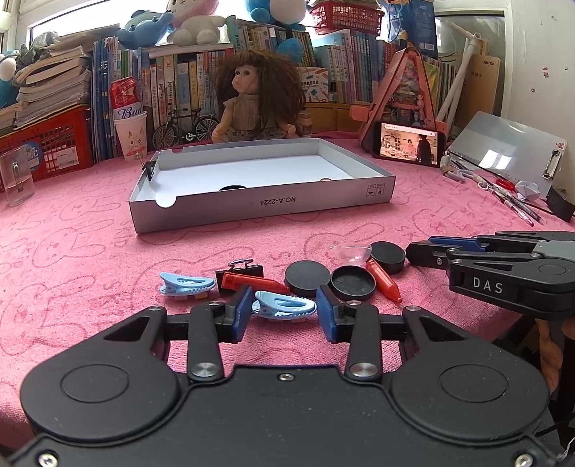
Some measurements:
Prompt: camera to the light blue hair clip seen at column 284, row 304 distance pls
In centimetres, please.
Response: 15.9 cm.

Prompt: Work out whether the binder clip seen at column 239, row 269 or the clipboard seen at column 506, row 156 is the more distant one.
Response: The clipboard.

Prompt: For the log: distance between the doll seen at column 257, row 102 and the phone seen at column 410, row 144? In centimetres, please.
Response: 33.4 cm.

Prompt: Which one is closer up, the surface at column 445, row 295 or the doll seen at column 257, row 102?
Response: The surface at column 445, row 295.

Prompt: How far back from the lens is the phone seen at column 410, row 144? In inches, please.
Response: 19.8 in.

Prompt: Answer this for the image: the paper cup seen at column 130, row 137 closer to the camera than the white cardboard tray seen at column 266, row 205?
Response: No.

